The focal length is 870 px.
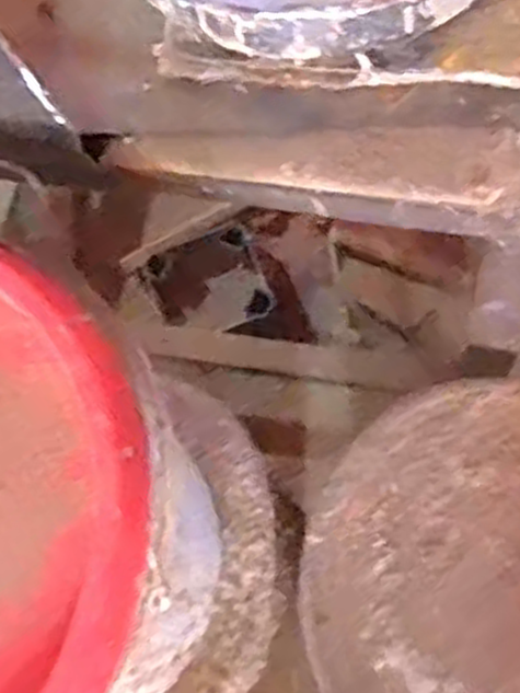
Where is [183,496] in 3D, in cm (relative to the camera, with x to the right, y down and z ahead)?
(-5.3, 10.5, 67.0)

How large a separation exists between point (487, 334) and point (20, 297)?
44.1 centimetres

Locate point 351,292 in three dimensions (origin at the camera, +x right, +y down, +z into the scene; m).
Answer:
(0.125, -0.074, 1.178)

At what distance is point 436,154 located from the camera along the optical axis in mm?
492

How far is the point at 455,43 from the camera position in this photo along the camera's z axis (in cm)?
48.4

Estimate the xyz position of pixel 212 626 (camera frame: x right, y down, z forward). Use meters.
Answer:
(-0.035, 0.224, 0.769)

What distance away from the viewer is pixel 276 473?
3.827 feet

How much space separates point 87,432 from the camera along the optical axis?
1.405 ft

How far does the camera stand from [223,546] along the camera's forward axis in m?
0.787

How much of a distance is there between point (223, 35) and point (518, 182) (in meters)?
0.189

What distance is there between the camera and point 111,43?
54.4 centimetres

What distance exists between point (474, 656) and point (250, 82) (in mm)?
484

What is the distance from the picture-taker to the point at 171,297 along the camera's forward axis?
1179 millimetres

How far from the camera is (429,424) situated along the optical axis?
0.765m

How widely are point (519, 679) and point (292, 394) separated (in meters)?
0.537

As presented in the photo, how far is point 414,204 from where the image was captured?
1.648 feet

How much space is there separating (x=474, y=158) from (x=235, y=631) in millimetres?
457
